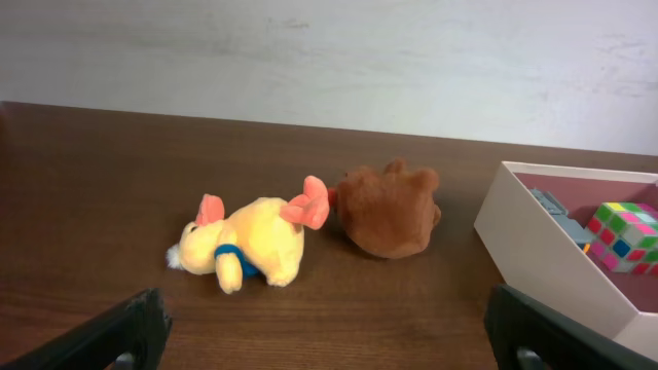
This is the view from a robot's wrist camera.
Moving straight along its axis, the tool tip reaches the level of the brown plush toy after 21.7 cm.
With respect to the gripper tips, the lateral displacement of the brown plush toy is 5.1 cm to the right.
